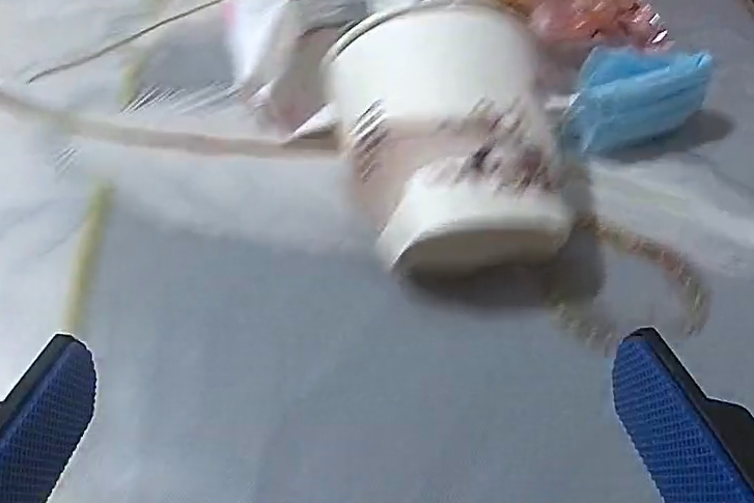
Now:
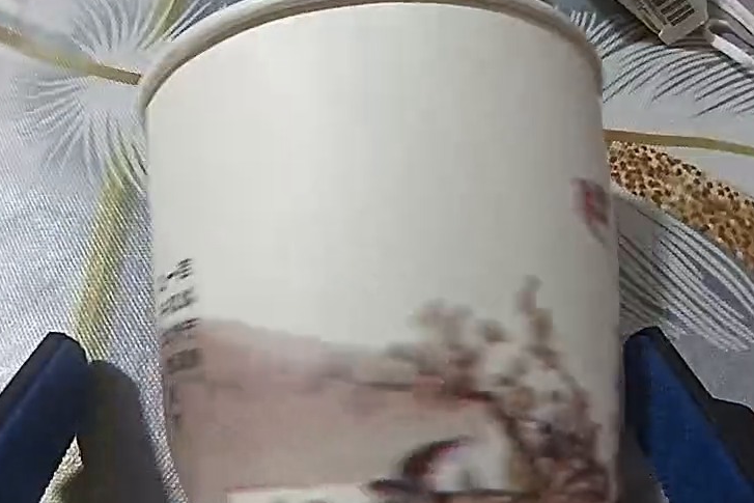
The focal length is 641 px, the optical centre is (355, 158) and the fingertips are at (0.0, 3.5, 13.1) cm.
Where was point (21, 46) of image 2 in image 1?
[33, 115]
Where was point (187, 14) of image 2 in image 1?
[141, 98]
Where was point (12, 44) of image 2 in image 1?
[27, 113]
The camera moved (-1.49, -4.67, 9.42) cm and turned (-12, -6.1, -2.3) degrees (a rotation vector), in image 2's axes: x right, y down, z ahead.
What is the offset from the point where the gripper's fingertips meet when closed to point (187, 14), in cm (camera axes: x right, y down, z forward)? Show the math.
In image 1: (141, 98)
Lens distortion: small
Without the rotation = (141, 98) rotated by (12, 6.1, 2.3) degrees = (212, -46)
Parallax in y = -46 - 14 = -60 px
Pixels from centre = -46 - 158 = -204 px
Depth = (focal length * move down - pixels from centre * move ahead) / parallax = (641 * (-4.67) - (-204) * 9.42) / (-60) = (-2993.47 - (-1921.68)) / (-60) = -1071.79 / (-60) = 17.9 cm
Right of the camera ≈ -4.9 cm
Down from the camera ≈ -4.2 cm
Offset = (right, down, depth) - fingertips = (-4.9, -4.2, 17.9) - (0.0, 3.5, 13.1) = (-4.9, -7.7, 4.8) cm
Between the fingers? no
